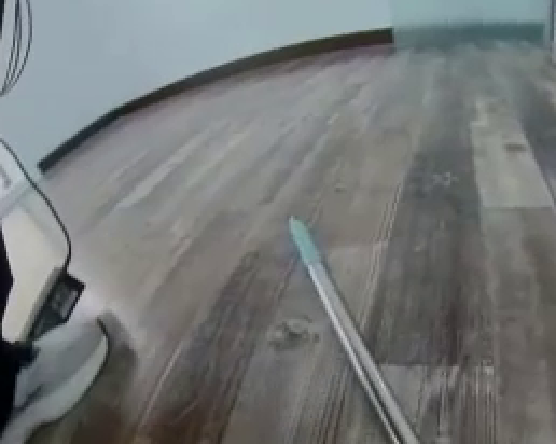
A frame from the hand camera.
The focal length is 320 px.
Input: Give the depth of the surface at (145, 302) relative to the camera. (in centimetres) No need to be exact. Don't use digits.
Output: forty-three centimetres
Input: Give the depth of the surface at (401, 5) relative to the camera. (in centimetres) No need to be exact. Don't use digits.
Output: one hundred sixty-one centimetres
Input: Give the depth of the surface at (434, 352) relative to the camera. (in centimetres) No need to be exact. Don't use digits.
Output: twenty centimetres
